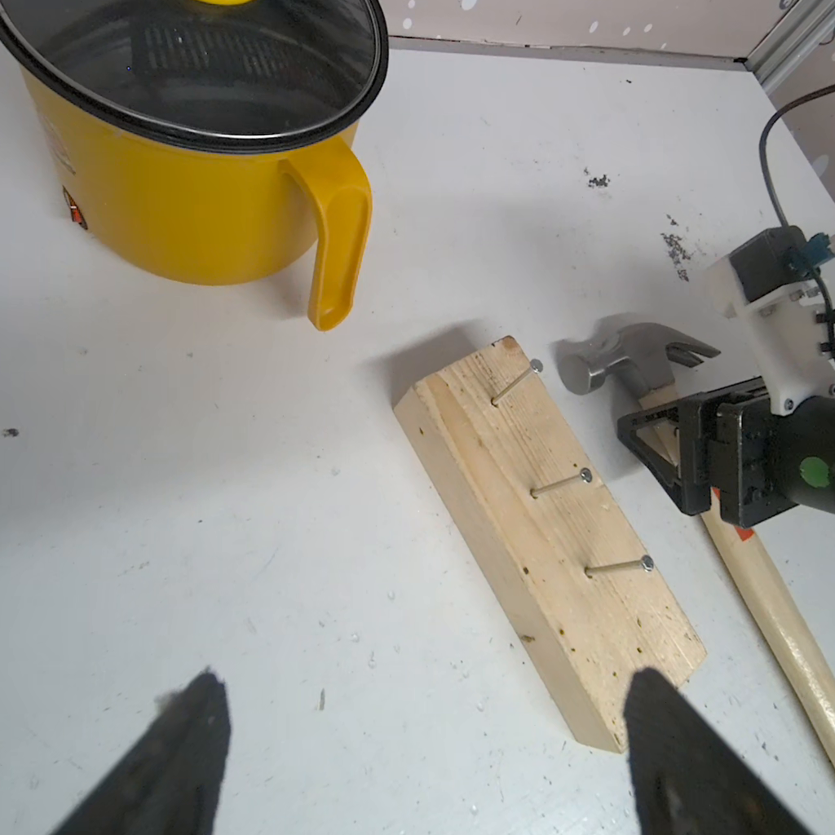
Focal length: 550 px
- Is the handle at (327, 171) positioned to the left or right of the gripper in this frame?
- In the photo, the handle at (327, 171) is found to the left of the gripper.
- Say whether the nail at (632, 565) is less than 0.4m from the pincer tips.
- Yep.
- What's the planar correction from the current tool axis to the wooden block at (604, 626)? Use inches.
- To line the gripper up with the wooden block at (604, 626) in its own frame, it should move 3.7in right and 5.9in down.
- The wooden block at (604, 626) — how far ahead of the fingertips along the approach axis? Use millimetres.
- The approach-axis offset between the TCP and the wooden block at (604, 626) is 141mm.
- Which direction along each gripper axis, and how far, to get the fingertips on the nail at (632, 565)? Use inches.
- Measured from the fingertips in the tool frame, the nail at (632, 565) lies 4.0in right, 4.3in down and 5.6in forward.
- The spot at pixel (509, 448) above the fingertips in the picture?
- Yep.
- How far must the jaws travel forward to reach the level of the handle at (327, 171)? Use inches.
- The handle at (327, 171) lies ahead of the gripper tips, along the gripper axis, by 7.6in.
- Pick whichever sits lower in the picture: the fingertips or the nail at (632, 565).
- In the picture, the fingertips appear lower than the nail at (632, 565).
